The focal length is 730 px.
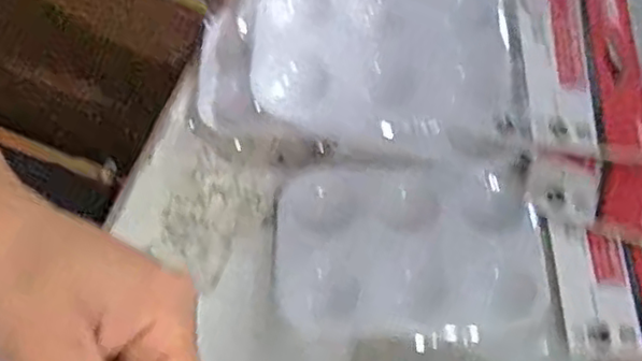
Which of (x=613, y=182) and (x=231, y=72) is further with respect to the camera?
(x=231, y=72)

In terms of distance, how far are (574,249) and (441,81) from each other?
0.335 ft

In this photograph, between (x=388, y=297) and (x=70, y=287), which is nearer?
(x=70, y=287)

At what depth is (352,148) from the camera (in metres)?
0.365

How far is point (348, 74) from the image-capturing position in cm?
35.3

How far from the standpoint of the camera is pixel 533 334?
328 mm

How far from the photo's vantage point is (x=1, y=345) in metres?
0.218

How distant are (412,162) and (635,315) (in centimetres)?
12.4

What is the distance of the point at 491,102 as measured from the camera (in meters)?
0.353

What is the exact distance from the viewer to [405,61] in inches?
14.05

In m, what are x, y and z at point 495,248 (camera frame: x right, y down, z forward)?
(0.082, 0.032, 0.341)

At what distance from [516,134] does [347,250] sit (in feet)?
0.328

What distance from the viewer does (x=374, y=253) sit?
338 mm

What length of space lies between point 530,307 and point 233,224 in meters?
0.147

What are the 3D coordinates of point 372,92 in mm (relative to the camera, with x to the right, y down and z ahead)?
(25, -42, 354)

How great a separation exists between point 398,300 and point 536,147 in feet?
0.330

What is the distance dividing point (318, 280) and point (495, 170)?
10.1 centimetres

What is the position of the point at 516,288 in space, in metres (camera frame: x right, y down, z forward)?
(0.090, 0.049, 0.333)

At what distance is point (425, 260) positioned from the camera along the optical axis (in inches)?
13.20

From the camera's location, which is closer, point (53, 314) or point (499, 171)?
point (53, 314)

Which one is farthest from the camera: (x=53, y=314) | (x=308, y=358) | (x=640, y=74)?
(x=640, y=74)

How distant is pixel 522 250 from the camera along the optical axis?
1.116ft

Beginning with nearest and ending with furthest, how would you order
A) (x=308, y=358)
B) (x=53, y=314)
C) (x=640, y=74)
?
(x=53, y=314) < (x=308, y=358) < (x=640, y=74)
